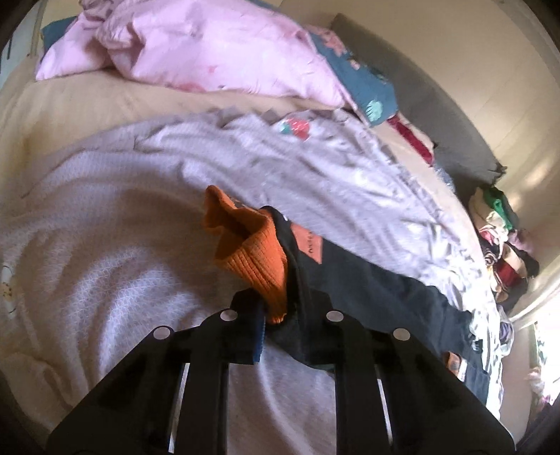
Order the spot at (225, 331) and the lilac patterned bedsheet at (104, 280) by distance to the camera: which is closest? The spot at (225, 331) is nearer.
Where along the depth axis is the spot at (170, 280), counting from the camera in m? Depth: 0.133 m.
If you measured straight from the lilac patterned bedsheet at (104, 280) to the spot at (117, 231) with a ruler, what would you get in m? Somewhere around 0.038 m.
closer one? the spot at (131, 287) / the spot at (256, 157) Closer: the spot at (131, 287)
